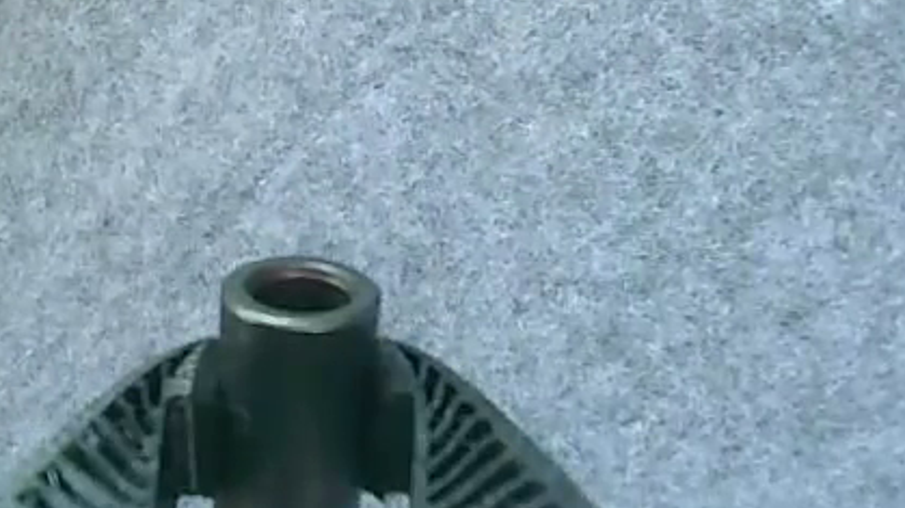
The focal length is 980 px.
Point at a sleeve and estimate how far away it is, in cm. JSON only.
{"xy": [288, 476], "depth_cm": 11.8}
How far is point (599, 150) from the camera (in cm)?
18.8
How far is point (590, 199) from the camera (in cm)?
18.6
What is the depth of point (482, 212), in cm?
19.2
